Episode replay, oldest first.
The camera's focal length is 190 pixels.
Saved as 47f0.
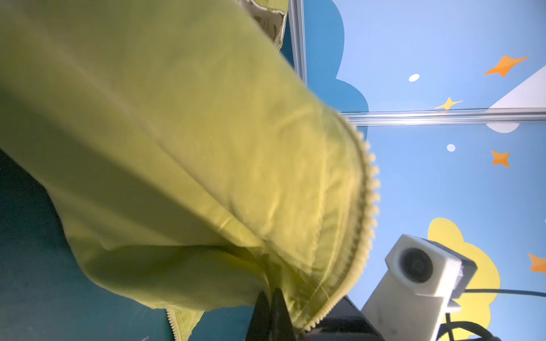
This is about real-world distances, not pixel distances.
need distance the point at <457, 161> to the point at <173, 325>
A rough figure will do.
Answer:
Around 34 inches.
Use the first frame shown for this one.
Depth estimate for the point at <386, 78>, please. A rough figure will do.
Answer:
Somewhere near 22 inches.
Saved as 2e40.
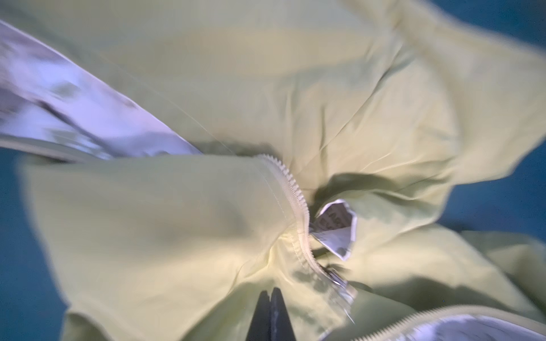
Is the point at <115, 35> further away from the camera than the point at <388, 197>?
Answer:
no
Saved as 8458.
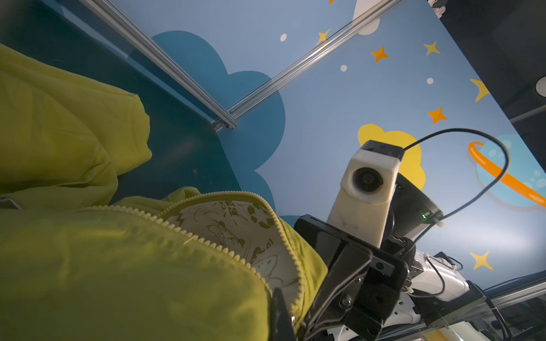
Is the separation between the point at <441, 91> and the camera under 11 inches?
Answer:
no
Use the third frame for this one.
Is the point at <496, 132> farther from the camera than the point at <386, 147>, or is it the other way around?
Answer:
the point at <496, 132>
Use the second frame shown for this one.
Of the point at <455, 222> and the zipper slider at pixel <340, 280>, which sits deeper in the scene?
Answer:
It would be the point at <455, 222>.
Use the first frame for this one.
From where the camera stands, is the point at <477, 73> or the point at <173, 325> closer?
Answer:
That's the point at <173, 325>.
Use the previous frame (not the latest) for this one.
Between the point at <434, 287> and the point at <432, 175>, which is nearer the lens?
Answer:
The closer one is the point at <432, 175>.
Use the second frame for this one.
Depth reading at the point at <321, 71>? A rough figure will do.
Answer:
Depth: 5 inches.
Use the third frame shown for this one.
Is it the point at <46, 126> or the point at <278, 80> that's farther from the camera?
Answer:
The more distant is the point at <278, 80>.
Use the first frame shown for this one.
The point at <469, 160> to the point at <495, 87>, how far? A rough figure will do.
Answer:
Best guess: 8 inches.
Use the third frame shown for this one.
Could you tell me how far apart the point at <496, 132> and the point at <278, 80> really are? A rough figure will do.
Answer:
About 31 inches apart.
